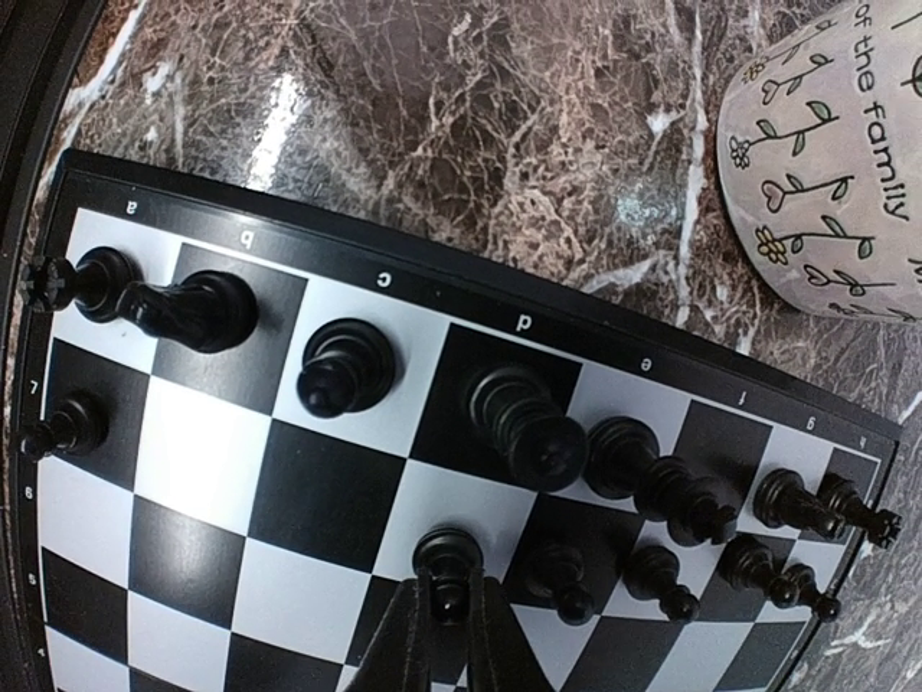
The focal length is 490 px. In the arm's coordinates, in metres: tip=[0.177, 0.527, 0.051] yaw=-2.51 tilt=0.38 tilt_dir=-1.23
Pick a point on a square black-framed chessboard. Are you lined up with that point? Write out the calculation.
Square black-framed chessboard: pixel (225, 548)
Going straight down, the gripper lands at: (441, 558)
Error right in the picture ≈ -0.054 m
Error up in the picture ≈ 0.002 m
Picture right, in the arm's axes = (cos(yaw), sin(yaw)) = (cos(-2.51), sin(-2.51)) = (-0.807, -0.590)
Picture up, in the arm's axes = (-sin(yaw), cos(yaw)) = (0.590, -0.807)
Move = error right × picture right + error up × picture up = -0.054 × (-0.807, -0.590) + 0.002 × (0.590, -0.807) = (0.045, 0.030) m
Goal = tip + move = (0.177, 0.527) + (0.045, 0.030) = (0.222, 0.557) m
Distance to move = √(0.045² + 0.030²) = 0.054 m
Lined up (within 0.02 m)? 0.054 ≥ 0.02, so no
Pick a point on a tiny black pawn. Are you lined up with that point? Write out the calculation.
Tiny black pawn: pixel (651, 570)
Going straight down, the gripper lands at: (441, 558)
Error right in the picture ≈ 0.052 m
Error up in the picture ≈ -0.006 m
Picture right, in the arm's axes = (cos(yaw), sin(yaw)) = (cos(-2.51), sin(-2.51)) = (-0.807, -0.590)
Picture up, in the arm's axes = (-sin(yaw), cos(yaw)) = (0.590, -0.807)
Move = error right × picture right + error up × picture up = 0.052 × (-0.807, -0.590) + (-0.006) × (0.590, -0.807) = (-0.046, -0.026) m
Goal = tip + move = (0.177, 0.527) + (-0.046, -0.026) = (0.131, 0.501) m
Distance to move = √((-0.046)² + (-0.026)²) = 0.053 m
Lined up (within 0.02 m)? 0.053 ≥ 0.02, so no
